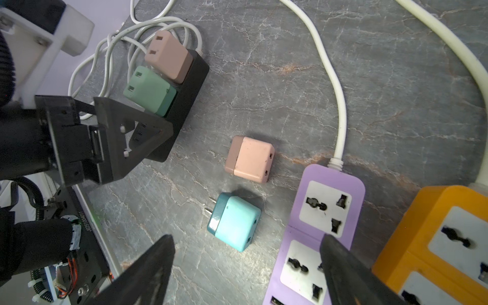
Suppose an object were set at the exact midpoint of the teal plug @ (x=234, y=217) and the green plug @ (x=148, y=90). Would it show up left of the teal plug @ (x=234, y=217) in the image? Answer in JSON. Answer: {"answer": "yes"}
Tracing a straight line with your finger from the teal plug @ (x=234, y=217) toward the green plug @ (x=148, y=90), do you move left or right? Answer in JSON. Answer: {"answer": "left"}
